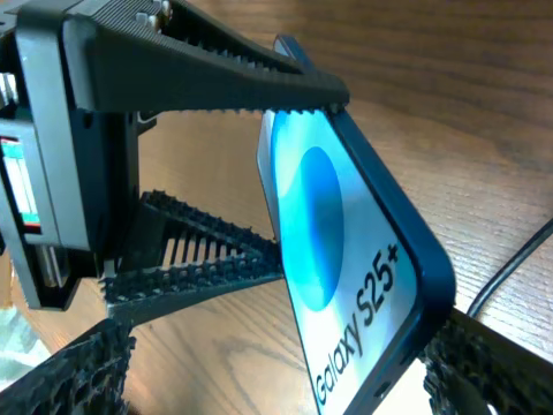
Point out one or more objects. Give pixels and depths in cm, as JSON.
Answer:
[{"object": "charger", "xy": [546, 232], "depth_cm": 17.5}, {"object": "phone", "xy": [354, 231], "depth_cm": 9.9}]

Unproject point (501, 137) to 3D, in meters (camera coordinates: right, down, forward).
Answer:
(0.122, -0.038, 0.207)

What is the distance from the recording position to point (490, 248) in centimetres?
21.3

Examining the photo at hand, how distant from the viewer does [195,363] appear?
0.376 meters

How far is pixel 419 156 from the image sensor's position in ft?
0.768

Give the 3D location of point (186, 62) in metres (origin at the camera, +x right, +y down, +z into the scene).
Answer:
(-0.022, -0.034, 0.088)

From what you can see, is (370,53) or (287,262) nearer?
(287,262)

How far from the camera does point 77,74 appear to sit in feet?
0.256

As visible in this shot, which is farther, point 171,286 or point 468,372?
point 171,286

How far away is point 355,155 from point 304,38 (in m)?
0.216

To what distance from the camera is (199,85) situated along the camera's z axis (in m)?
0.092

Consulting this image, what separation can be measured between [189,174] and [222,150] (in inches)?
2.08

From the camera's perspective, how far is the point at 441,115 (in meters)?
0.225

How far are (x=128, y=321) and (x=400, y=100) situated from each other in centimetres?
20.1

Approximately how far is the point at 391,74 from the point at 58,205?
0.706 ft

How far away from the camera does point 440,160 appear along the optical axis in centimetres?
22.7

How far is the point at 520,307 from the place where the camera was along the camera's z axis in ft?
0.672

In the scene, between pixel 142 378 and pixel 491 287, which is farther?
pixel 142 378
